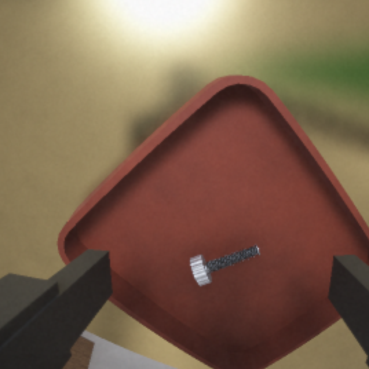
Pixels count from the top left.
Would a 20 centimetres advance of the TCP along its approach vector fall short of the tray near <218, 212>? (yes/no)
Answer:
no
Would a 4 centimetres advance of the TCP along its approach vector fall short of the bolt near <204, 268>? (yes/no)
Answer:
yes
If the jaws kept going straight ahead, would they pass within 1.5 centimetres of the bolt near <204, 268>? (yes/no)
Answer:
no
